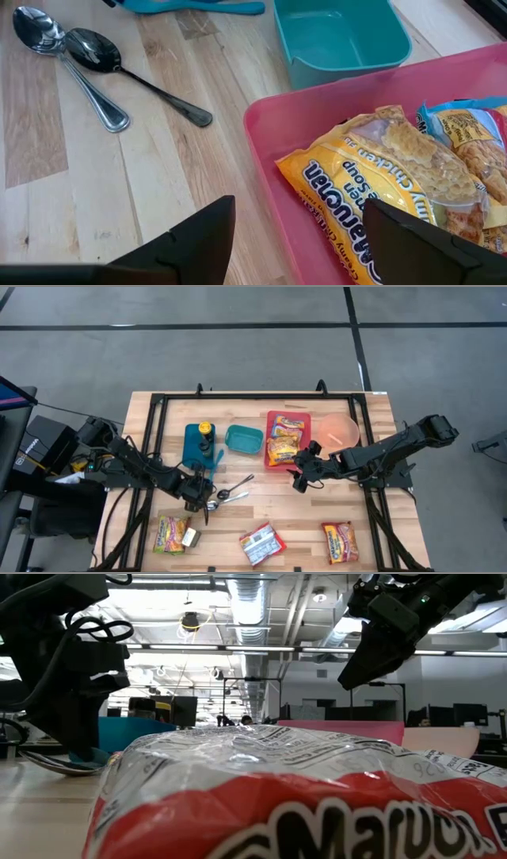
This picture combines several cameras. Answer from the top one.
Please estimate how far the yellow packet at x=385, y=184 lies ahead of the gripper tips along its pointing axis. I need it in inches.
In the pointing direction, the distance still to close between the jaws and the yellow packet at x=385, y=184 is 3 inches.
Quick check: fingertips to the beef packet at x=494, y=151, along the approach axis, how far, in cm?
Along the tool axis, the beef packet at x=494, y=151 sits beyond the tool tip by 10 centimetres.
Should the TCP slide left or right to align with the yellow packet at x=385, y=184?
To center on the yellow packet at x=385, y=184, the arm must translate right.
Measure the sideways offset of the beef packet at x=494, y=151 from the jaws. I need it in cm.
The TCP must translate sideways to align with the beef packet at x=494, y=151, by 15 centimetres to the right.
